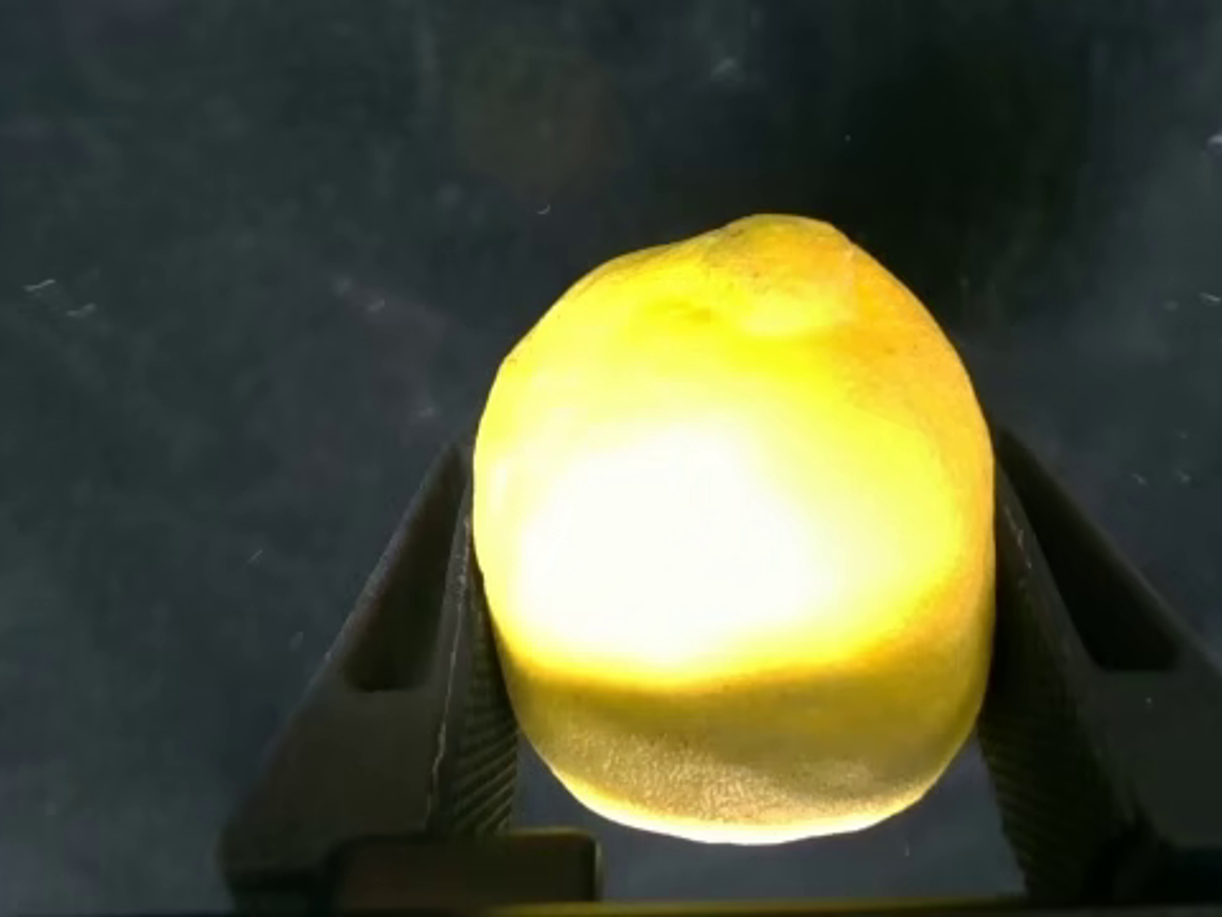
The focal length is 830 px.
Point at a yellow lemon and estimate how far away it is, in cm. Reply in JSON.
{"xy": [734, 457], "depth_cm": 7.7}
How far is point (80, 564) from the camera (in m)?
0.142
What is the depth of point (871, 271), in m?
0.091
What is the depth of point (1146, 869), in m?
0.066
